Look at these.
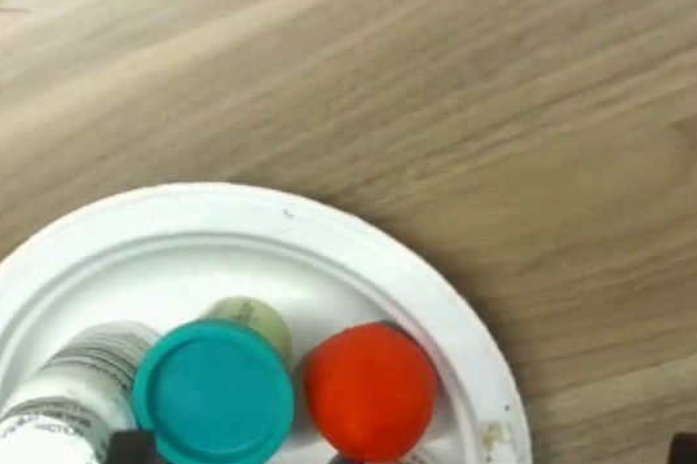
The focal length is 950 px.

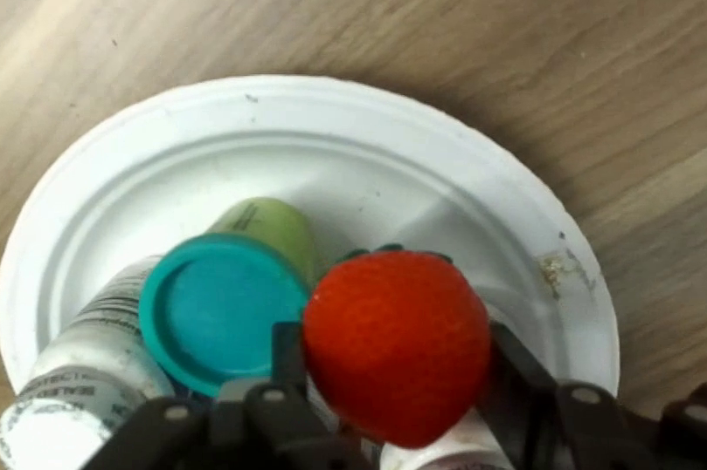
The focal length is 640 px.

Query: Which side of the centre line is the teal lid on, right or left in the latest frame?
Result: left
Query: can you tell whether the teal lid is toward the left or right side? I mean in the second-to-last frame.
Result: left
